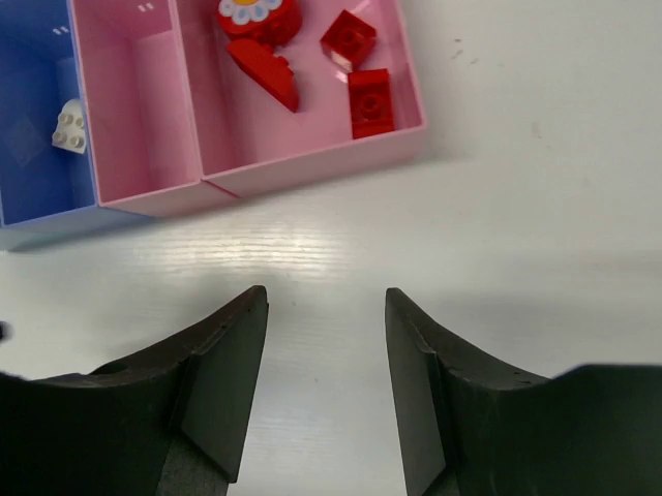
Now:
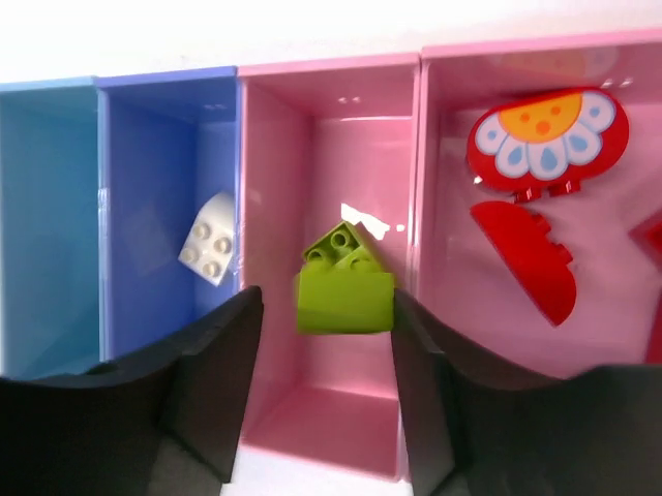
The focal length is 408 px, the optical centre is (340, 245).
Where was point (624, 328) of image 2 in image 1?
[339, 108]
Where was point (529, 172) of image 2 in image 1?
[250, 19]
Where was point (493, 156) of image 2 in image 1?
[230, 16]
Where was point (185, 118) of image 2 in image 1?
[42, 51]
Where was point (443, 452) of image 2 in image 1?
on the gripper
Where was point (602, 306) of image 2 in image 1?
[325, 99]
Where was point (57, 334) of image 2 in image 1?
out of view
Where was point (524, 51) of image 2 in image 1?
out of view
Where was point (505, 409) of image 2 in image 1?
on the gripper
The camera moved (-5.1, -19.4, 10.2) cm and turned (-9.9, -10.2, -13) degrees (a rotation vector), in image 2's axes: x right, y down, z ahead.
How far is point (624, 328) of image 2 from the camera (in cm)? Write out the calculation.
Match in image 1: (339, 108)
Lens distortion: small
Without the rotation = (339, 108) rotated by (9.9, 10.2, 13) degrees = (458, 32)
Parallax in y = 32 - 328 = -296 px
Pixels from centre = 32 - 245 = -213 px
Depth = (focal length * move down - pixels from centre * move ahead) / parallax = (408 * (-19.4) - (-213) * 10.2) / (-296) = (-7915.2 - (-2172.6)) / (-296) = -5742.6 / (-296) = 19.4 cm
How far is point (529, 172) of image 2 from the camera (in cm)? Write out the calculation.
Match in image 1: (250, 19)
Lens distortion: small
Without the rotation = (250, 19) rotated by (9.9, 10.2, 13) degrees = (384, -88)
Parallax in y = -88 - 172 = -260 px
Pixels from centre = -88 - 245 = -333 px
Depth = (focal length * move down - pixels from centre * move ahead) / parallax = (408 * (-19.4) - (-333) * 10.2) / (-260) = (-7915.2 - (-3396.6)) / (-260) = -4518.6 / (-260) = 17.4 cm
